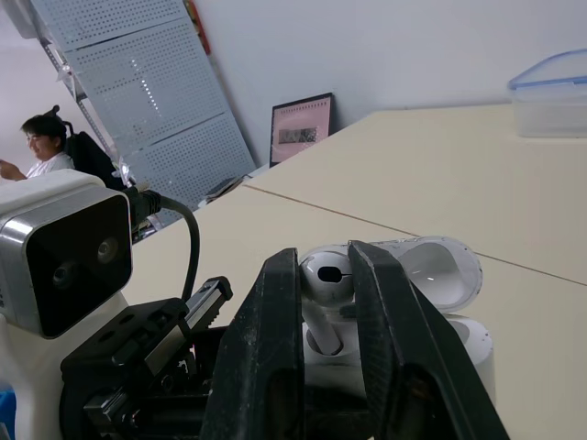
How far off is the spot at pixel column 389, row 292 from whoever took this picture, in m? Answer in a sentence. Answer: The estimated depth of the spot at pixel column 389, row 292 from the camera is 0.070 metres.
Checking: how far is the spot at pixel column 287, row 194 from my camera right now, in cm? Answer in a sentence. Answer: Measured from the camera, the spot at pixel column 287, row 194 is 62.9 centimetres away.
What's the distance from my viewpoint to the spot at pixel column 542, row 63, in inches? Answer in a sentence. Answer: From the lens, the spot at pixel column 542, row 63 is about 21.9 inches away.
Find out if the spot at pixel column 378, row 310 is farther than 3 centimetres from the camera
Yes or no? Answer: yes
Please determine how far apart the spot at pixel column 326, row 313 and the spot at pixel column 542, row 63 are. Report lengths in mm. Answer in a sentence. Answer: The segment joining the spot at pixel column 326, row 313 and the spot at pixel column 542, row 63 has a length of 656 millimetres.
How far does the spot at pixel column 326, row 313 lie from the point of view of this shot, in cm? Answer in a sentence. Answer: From the viewpoint of this photo, the spot at pixel column 326, row 313 is 9.4 centimetres away.
